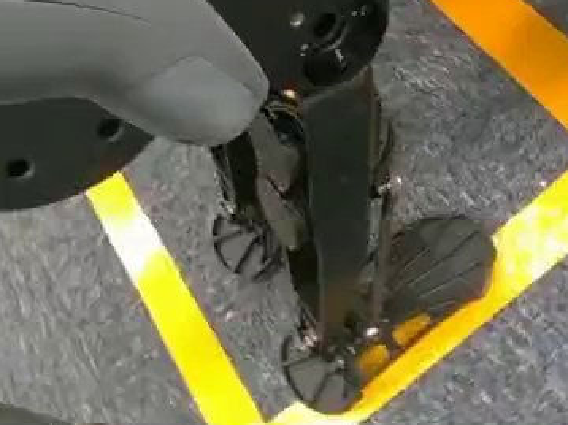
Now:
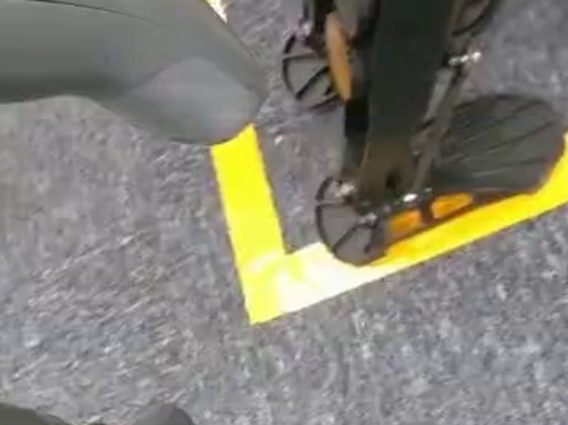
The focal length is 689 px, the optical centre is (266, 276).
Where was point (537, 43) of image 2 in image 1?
[438, 169]
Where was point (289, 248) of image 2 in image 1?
[267, 416]
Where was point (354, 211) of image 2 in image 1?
[322, 361]
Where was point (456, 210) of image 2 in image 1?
[417, 332]
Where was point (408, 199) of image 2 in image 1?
[371, 333]
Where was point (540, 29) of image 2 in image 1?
[437, 157]
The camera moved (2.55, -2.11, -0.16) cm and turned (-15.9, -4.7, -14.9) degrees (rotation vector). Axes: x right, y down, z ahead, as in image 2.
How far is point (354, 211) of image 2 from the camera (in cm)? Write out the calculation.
In image 1: (322, 361)
Lens distortion: small
Without the rotation = (322, 361) rotated by (15.9, 4.7, 14.9) degrees = (380, 190)
Parallax in x = 380 - 354 = 26 px
Pixels from centre = 380 - 266 = 114 px
Depth = (focal length * move right - pixels from centre * move ahead) / parallax = (689 * 2.55 - 114 * (-0.16)) / 26 = (1756.95 - (-18.24)) / 26 = 1775.19 / 26 = 68.3 cm
